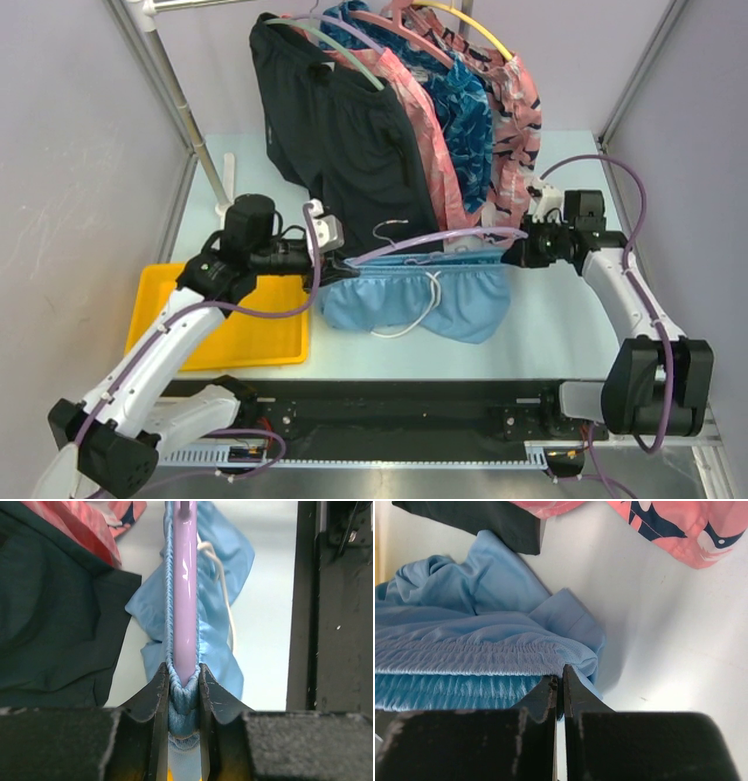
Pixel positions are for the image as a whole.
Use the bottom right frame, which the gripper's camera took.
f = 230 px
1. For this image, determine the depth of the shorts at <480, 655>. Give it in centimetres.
15.5 centimetres
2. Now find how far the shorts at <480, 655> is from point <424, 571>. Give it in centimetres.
22.2 centimetres
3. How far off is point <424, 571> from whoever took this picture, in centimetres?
30.2 centimetres
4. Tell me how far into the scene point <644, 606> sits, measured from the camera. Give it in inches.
9.3 inches
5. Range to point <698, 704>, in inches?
9.1 inches
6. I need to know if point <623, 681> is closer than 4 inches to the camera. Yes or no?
no
